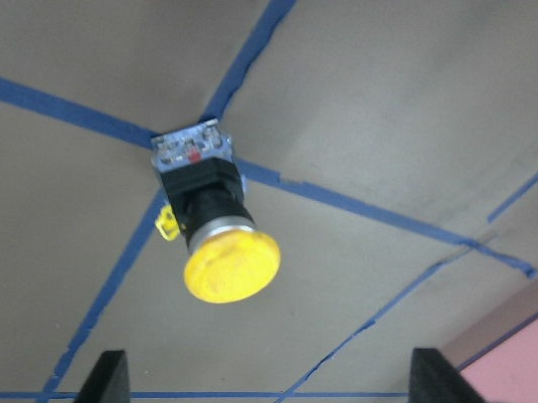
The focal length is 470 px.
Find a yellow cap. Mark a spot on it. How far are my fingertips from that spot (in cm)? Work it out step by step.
Where the fingertips would meet: at (268, 353), depth ~ 15.9 cm
Yellow cap: at (236, 261), depth ~ 17.0 cm
Forward = object depth - fingertip depth = 17.0 - 15.9 = 1.1 cm
Right of the fingertips ~ -1.1 cm
Down from the fingertips ~ -3.1 cm
Distance = sqrt(forward**2 + right**2 + down**2) = sqrt(1.1**2 + (-1.1)**2 + (-3.1)**2) = 3.5 cm
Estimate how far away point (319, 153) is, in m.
0.249
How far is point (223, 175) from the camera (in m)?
0.196
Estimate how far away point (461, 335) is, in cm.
51.5
